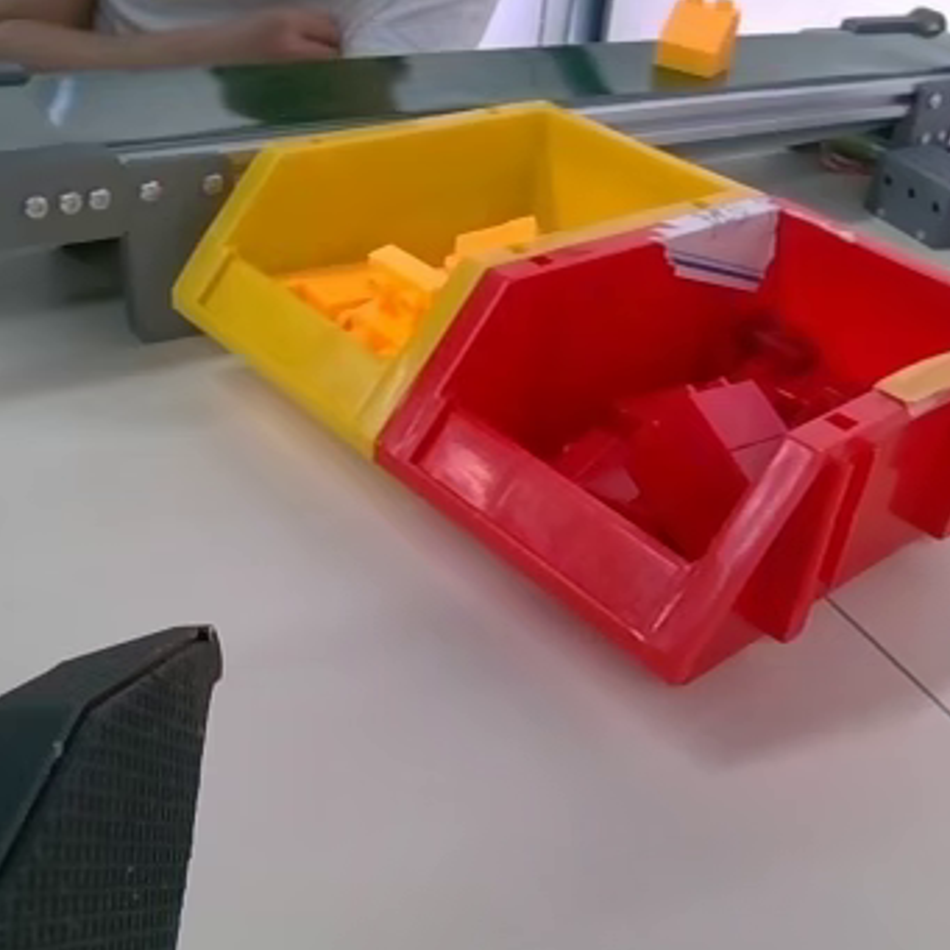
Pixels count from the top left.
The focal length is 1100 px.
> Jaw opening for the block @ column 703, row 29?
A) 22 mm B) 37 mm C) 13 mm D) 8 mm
B
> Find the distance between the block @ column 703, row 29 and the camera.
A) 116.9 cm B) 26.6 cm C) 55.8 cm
C
